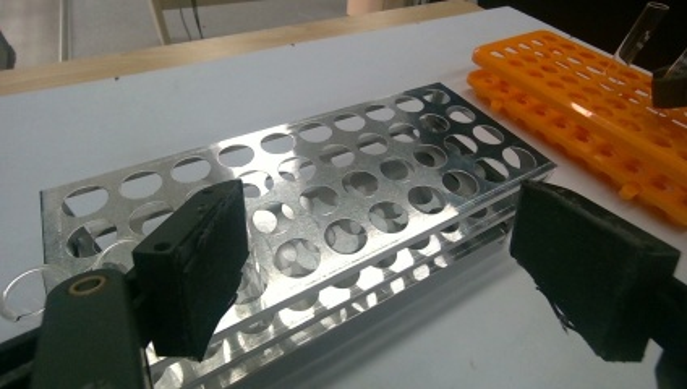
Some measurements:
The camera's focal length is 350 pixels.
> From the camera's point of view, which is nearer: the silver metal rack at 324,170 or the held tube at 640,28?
the silver metal rack
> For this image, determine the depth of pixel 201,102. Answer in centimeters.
33.6 cm
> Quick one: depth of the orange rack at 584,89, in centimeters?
31.3 cm
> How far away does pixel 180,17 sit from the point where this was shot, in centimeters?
137.8 cm
